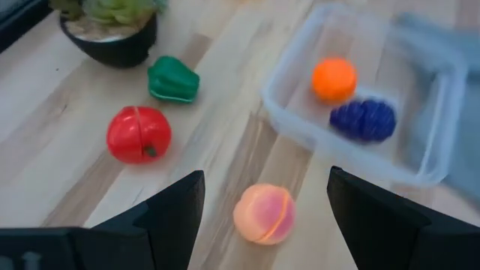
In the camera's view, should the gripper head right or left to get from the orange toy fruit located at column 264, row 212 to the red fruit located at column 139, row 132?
left
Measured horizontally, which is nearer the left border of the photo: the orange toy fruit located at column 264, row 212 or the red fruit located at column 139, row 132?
the red fruit
